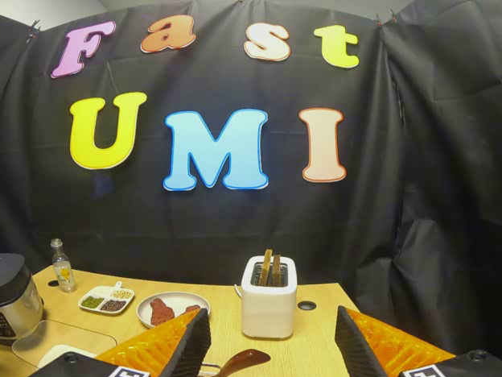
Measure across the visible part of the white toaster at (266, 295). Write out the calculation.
Actual span ≈ 12.2 cm
Edges: (239, 295), (296, 297)
Span in pixels = √((296 - 239)² + (297 - 295)²) = 57 px
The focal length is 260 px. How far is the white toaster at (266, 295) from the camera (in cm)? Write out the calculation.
Distance = focal length × actual span / span in pixels = 260 × 12.2 / 57 = 55.6 cm
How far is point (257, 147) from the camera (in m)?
0.844
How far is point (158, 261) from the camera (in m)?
0.853
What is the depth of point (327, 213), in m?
0.915
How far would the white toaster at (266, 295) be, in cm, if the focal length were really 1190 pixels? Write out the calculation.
Distance = focal length × actual span / span in pixels = 1190 × 12.2 / 57 = 254.7 cm
